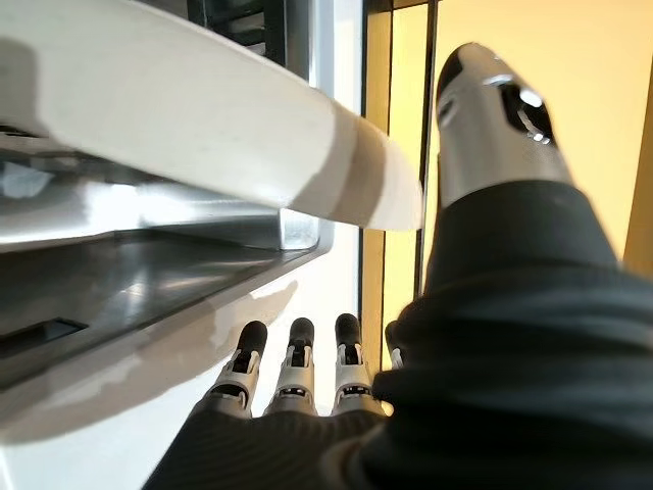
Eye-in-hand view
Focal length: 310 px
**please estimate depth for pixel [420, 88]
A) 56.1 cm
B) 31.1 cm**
B

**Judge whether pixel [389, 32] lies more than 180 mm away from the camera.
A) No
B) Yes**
B

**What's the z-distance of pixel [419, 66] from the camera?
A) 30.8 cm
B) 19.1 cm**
A

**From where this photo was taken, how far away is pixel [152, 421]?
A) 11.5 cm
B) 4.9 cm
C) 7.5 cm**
A

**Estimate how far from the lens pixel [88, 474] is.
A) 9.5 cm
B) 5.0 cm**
A

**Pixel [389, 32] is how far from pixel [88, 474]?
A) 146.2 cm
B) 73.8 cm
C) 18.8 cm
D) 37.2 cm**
D

